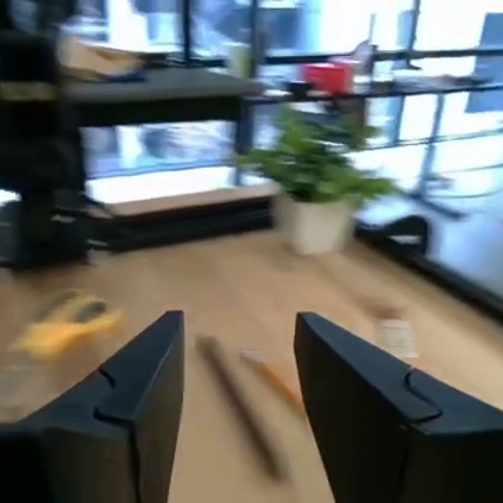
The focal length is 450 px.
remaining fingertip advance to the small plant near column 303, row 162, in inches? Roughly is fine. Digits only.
15
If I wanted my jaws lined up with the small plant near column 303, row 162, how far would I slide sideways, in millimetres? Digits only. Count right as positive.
+91
